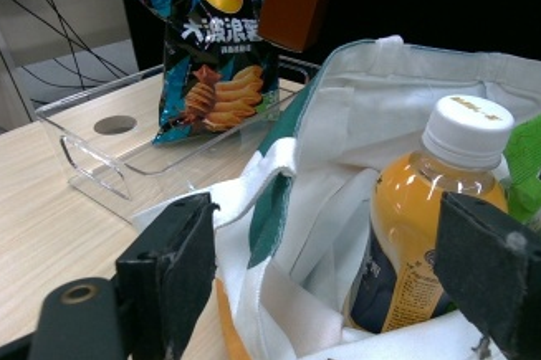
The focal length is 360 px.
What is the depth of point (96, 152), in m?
0.269
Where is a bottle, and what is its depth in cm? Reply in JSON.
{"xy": [396, 298], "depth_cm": 18.1}
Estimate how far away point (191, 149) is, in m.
0.404
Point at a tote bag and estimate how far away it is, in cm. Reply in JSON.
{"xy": [371, 93], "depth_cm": 29.9}
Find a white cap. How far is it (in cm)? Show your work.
Position in the image: (472, 123)
Opposite edges: (431, 118), (505, 145)
Size in the image = √((505 - 431)² + (145 - 118)²) = 79 px
Actual size ≈ 2.9 cm
Distance = focal length · actual size / size in the image = 360 · 2.9 / 79 = 13.2 cm
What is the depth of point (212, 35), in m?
0.331
